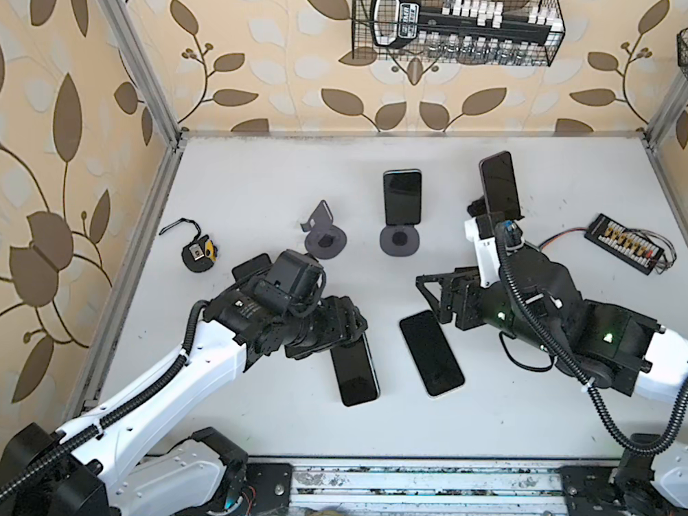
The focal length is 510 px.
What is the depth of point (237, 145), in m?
1.232
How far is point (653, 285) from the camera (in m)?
0.975
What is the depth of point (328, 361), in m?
0.817
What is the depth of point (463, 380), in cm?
85.6
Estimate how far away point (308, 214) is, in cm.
100.5
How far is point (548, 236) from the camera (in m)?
1.042
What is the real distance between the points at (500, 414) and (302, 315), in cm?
40.3
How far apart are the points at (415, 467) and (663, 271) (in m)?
0.601
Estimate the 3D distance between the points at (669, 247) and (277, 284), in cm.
78.2
